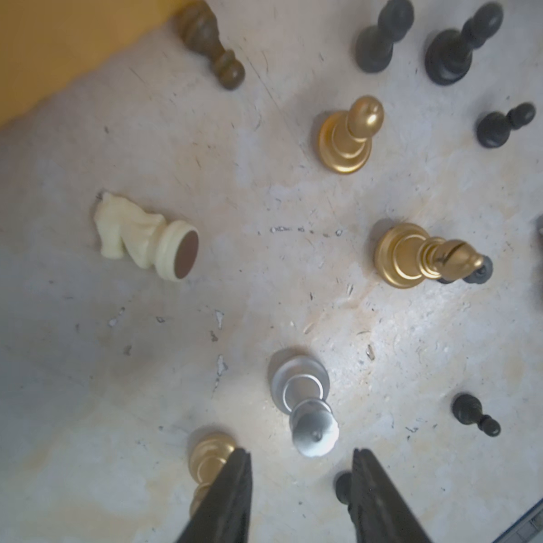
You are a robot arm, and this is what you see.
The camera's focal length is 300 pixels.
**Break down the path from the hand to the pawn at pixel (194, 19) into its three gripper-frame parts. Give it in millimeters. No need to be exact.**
37 millimetres to the left / 120 millimetres up / 84 millimetres forward

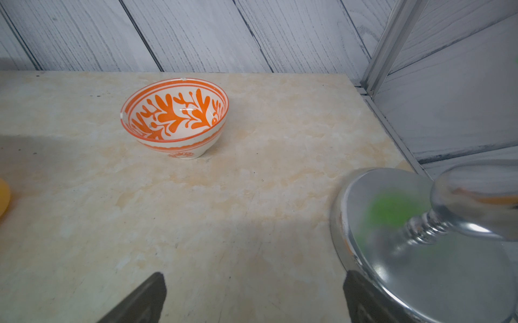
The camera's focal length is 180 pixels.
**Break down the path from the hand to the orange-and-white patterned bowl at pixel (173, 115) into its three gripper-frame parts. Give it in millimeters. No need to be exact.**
110 millimetres to the left / 41 millimetres up / 178 millimetres forward

